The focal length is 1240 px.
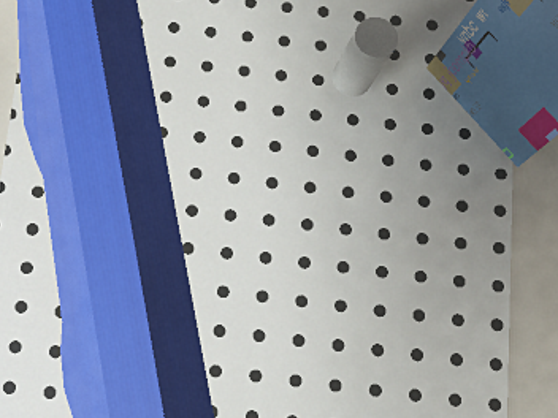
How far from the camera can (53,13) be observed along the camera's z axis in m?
0.21

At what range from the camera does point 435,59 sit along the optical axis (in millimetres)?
677

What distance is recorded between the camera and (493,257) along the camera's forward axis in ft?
2.20

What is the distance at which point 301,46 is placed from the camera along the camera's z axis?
2.246 feet

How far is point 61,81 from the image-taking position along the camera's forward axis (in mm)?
213

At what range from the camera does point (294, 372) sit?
64.1 centimetres

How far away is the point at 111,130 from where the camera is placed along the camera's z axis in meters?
0.21
